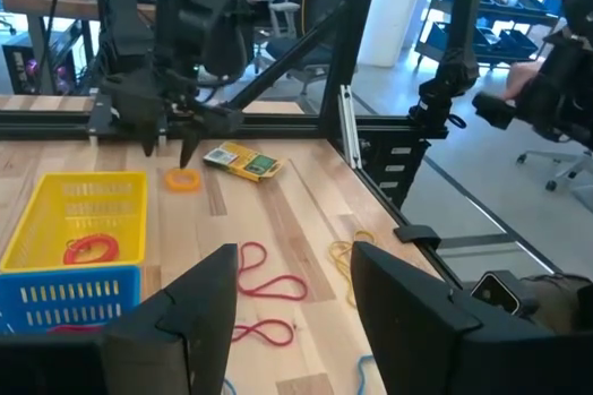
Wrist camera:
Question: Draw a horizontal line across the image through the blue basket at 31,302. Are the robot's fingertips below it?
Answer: No.

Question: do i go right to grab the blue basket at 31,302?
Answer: no

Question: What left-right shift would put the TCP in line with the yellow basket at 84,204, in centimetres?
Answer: 22.6 cm to the left, more or less.

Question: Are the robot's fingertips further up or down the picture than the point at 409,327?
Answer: The robot's fingertips are further up in the picture.

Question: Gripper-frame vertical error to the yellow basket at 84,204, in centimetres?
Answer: You'd move 10.2 cm down.

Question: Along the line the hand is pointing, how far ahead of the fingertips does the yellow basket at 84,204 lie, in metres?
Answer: Still 0.304 m.

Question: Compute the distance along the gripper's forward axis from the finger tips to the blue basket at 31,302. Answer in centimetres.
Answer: 15.5 cm more.

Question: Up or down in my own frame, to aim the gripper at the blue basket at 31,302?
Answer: The gripper should go down.

